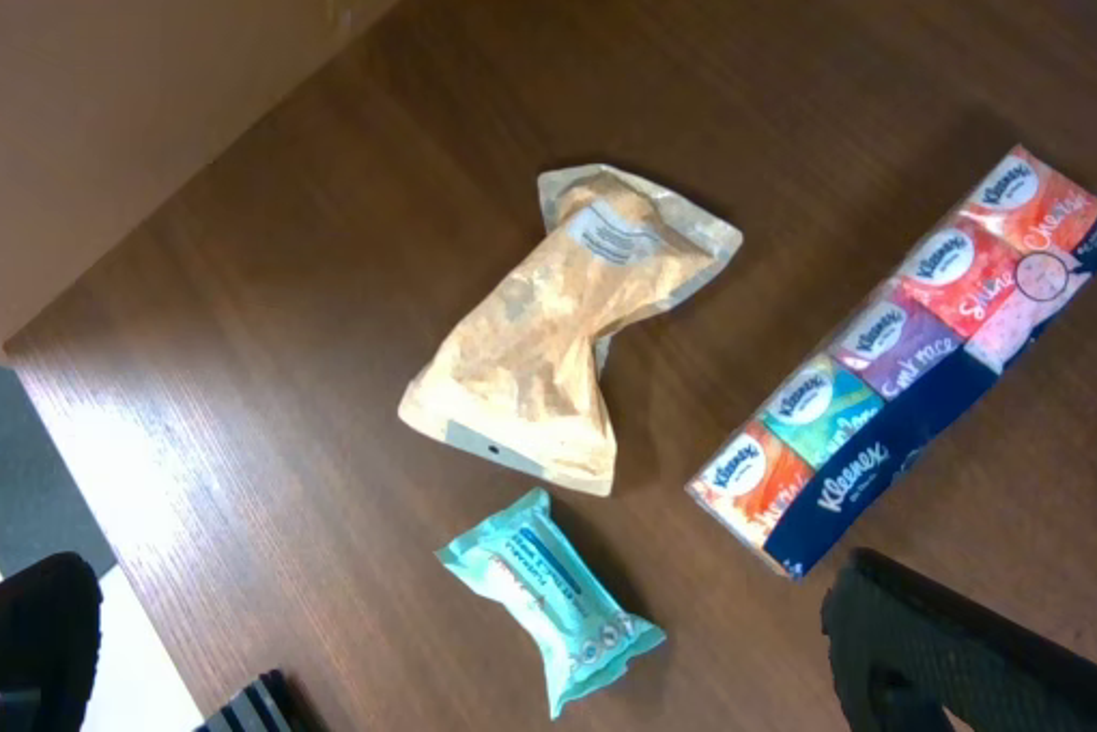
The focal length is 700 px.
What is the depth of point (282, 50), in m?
0.536
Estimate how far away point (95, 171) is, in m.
0.508
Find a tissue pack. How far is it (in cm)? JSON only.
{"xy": [925, 345], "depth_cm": 37.4}
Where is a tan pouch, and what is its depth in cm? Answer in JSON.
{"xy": [500, 399], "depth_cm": 44.8}
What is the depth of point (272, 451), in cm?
50.1
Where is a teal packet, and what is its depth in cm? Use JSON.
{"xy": [510, 558], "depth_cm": 40.8}
